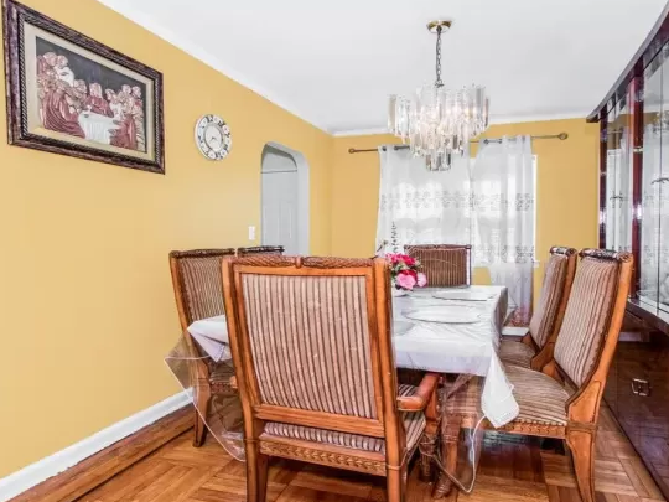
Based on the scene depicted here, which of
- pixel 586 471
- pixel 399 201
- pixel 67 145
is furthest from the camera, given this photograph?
pixel 399 201

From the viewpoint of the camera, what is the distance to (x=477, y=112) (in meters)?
2.56

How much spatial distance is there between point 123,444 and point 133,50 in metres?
2.03

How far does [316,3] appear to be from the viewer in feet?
7.76

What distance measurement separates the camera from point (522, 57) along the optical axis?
124 inches

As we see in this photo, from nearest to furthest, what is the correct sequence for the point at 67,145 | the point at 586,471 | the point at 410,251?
the point at 586,471 < the point at 67,145 < the point at 410,251

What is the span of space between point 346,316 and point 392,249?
3.54 metres

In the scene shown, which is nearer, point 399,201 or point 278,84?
point 278,84

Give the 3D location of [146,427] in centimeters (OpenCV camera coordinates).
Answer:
(-103, 96, 251)

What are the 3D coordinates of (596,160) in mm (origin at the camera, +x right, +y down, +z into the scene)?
(2483, -859, 4483)

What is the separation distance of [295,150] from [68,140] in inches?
100

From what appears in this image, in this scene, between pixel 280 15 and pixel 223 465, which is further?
pixel 280 15

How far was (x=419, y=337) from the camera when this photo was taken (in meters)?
1.59

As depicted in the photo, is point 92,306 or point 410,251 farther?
point 410,251

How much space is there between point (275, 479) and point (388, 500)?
804mm

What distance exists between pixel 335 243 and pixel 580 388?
3.80m

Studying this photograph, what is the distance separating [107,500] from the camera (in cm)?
181

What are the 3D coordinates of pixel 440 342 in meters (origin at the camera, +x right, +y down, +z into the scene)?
(0.35, 0.30, 1.54)

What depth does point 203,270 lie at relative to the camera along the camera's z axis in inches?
91.5

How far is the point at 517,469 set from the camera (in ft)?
6.86

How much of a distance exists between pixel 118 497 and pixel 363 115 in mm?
3773

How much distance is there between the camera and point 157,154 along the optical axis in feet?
8.45

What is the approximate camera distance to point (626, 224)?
276 centimetres
